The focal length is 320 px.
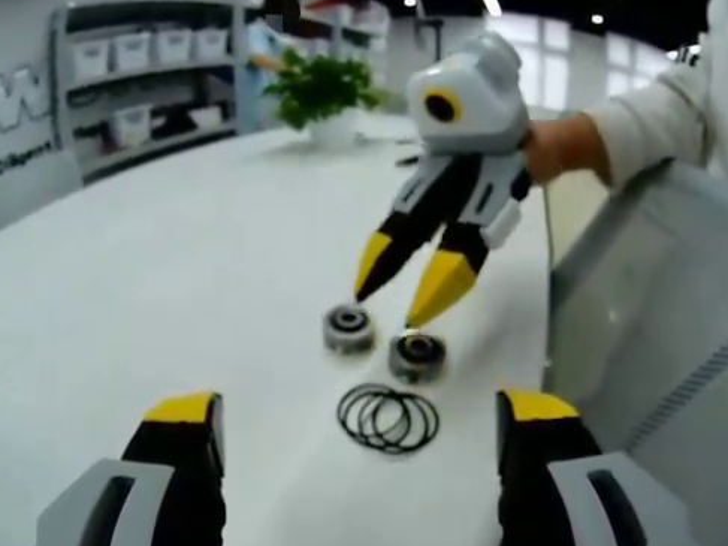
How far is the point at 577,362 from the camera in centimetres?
23.8

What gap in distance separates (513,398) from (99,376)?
292mm

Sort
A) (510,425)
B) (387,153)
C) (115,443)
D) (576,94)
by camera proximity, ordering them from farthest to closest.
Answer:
1. (576,94)
2. (387,153)
3. (115,443)
4. (510,425)

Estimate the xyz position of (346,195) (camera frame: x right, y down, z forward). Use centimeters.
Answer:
(-3.1, -13.5, 54.1)

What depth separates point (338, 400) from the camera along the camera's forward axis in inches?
8.05

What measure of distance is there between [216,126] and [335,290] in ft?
8.166

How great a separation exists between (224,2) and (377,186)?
2357mm

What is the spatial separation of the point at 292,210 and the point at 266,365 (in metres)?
0.309

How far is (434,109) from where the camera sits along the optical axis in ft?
0.620

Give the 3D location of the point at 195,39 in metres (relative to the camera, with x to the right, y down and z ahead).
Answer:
(-1.198, -1.634, 1.560)

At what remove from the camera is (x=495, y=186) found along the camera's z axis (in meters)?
0.186

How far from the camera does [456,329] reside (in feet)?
0.864

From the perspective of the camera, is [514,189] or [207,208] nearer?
[514,189]

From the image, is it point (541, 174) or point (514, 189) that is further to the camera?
point (541, 174)

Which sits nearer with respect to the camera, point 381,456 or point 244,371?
point 381,456

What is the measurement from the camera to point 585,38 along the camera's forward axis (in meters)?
2.813

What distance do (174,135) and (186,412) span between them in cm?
250.0

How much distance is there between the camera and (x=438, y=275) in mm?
179

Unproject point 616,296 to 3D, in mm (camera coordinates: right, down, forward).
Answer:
(249, 29, 239)

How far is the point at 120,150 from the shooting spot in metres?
1.620

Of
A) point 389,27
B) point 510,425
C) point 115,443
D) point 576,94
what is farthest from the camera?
point 389,27

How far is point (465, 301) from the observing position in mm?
297

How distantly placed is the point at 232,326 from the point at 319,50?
3731mm
